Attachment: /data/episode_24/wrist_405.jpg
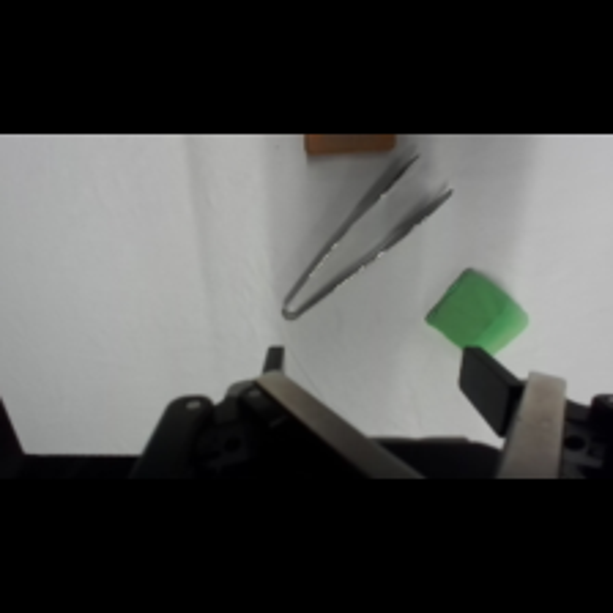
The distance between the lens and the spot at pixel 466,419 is 46.3 centimetres.
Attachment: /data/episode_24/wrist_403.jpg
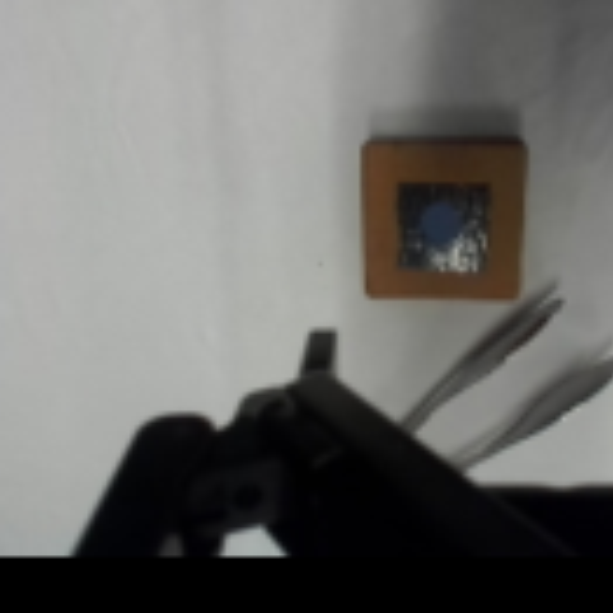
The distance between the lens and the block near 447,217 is 30.4 centimetres.
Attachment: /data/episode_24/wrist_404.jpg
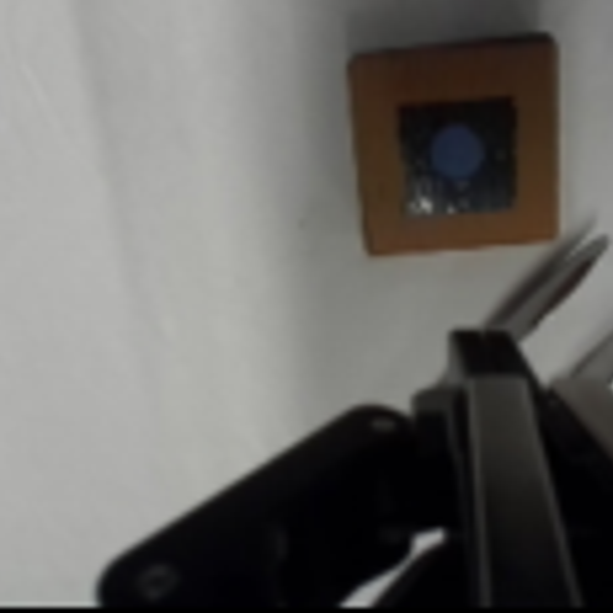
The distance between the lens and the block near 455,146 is 27.8 centimetres.
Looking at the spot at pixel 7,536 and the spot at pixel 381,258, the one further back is the spot at pixel 7,536.
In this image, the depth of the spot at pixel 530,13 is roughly 28.6 centimetres.
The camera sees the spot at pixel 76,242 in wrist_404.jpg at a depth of 34.8 centimetres.
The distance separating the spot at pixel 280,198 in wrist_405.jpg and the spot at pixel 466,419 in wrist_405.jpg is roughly 38.9 centimetres.
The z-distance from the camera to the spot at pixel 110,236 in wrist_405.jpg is 40.6 centimetres.
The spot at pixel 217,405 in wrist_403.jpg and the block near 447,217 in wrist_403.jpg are 21.0 centimetres apart.
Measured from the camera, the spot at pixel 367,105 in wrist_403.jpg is 32.8 centimetres away.
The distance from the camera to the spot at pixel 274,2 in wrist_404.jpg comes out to 29.9 centimetres.
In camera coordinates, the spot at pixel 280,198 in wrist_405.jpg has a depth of 37.9 centimetres.
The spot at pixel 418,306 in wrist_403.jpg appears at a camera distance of 35.6 centimetres.
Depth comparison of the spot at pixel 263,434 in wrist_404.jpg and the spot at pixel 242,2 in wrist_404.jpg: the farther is the spot at pixel 263,434 in wrist_404.jpg.
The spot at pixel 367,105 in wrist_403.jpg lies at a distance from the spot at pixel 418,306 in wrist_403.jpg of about 12.8 centimetres.
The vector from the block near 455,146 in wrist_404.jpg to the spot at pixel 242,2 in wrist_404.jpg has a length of 12.2 centimetres.
